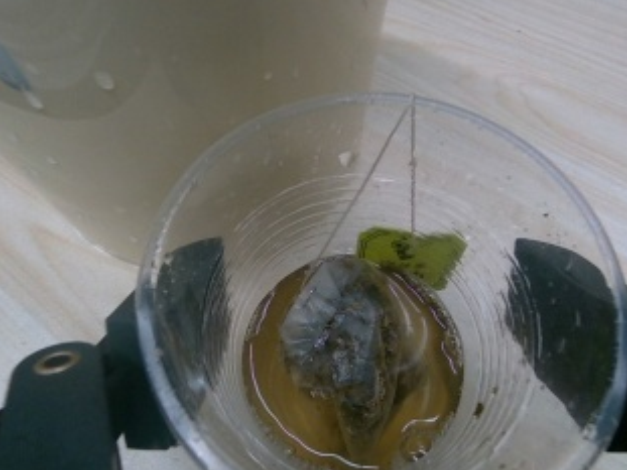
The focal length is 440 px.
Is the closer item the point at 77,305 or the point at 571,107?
the point at 77,305

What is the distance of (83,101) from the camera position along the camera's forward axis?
0.10 metres

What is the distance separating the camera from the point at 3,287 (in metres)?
0.17

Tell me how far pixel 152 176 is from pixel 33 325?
0.09 m

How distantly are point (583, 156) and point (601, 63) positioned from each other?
7.1 cm

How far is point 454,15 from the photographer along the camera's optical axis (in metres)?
0.24

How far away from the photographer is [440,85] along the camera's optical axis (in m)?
0.22

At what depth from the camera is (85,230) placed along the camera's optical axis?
169 millimetres

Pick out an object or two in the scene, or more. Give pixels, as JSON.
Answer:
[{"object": "used teabag", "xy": [349, 347]}, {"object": "clear ridged plastic cup", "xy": [384, 297]}]

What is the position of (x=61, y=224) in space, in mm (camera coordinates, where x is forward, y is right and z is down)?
(182, -103, -4)

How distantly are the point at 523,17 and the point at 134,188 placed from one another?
0.776ft

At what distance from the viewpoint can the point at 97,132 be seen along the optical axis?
0.11 metres

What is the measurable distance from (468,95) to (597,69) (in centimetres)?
7.6

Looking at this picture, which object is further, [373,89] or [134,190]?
[373,89]

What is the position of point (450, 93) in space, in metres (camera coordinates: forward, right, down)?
(0.213, 0.068, -0.070)

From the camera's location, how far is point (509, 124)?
20.3cm

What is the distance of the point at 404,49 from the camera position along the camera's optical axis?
0.23 m

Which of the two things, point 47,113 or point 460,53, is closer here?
point 47,113
